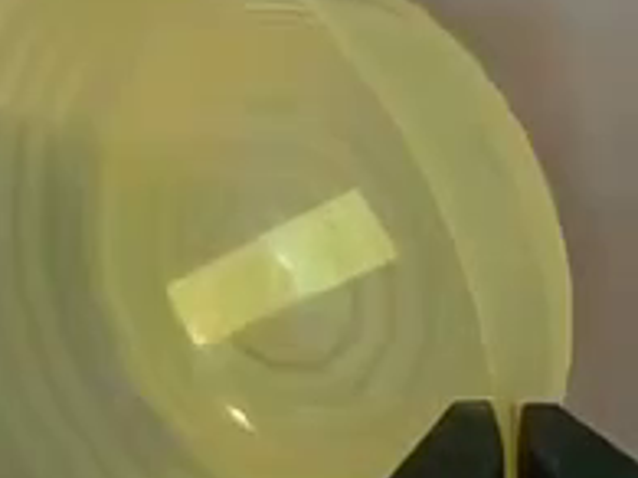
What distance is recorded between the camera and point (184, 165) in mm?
155

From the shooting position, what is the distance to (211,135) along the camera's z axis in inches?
6.00

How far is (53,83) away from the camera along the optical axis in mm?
152

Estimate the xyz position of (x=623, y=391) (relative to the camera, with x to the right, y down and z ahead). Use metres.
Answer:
(0.111, 0.055, 0.377)

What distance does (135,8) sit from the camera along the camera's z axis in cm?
14.4

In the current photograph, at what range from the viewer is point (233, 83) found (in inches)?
5.82

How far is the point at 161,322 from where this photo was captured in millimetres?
163

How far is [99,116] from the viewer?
15.5 cm

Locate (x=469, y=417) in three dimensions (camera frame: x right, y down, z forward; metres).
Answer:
(0.014, 0.017, 0.100)

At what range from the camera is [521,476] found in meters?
0.093

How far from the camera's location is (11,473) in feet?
0.525
